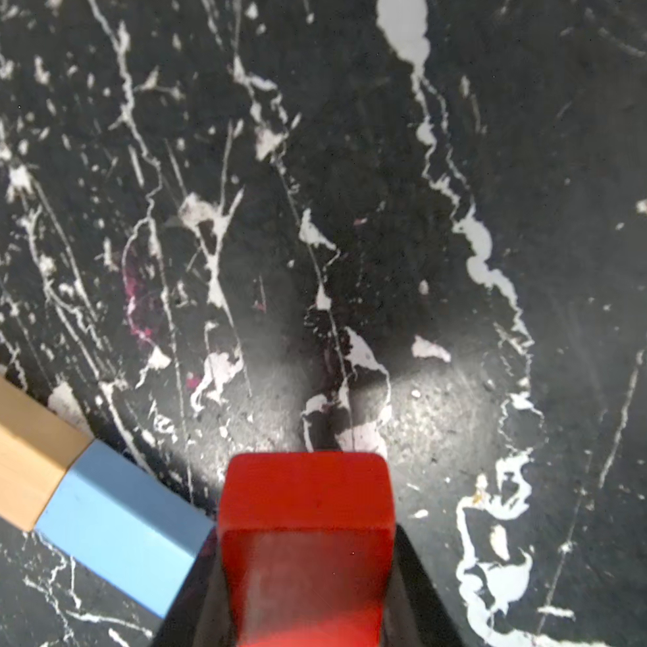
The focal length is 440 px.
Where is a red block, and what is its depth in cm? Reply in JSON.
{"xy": [304, 506], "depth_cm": 7.3}
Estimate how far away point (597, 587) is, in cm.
13.7
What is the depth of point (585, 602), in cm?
14.0
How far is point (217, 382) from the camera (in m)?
0.131
